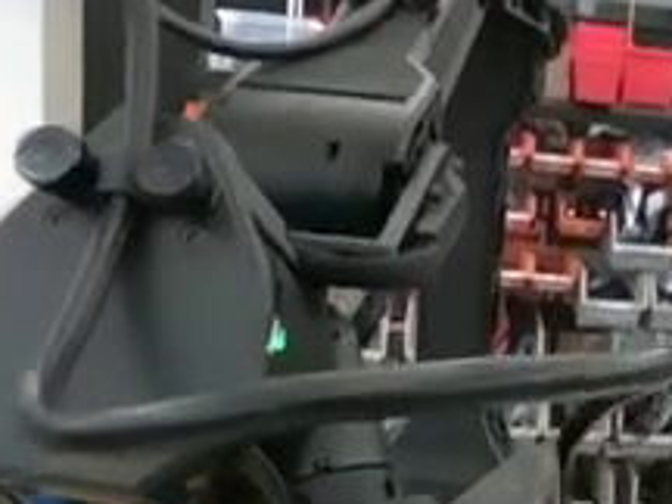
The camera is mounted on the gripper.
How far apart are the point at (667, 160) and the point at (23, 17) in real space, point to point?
Roughly 4.0 m
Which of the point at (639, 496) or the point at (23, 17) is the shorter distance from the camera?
The point at (639, 496)
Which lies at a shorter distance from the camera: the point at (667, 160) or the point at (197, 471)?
The point at (197, 471)
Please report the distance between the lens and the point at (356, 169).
Roughly 0.3 m
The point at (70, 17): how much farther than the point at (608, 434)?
Roughly 3.2 m
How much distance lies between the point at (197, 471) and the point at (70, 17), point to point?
Roughly 5.4 m
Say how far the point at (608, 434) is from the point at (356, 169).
Roughly 2.0 m
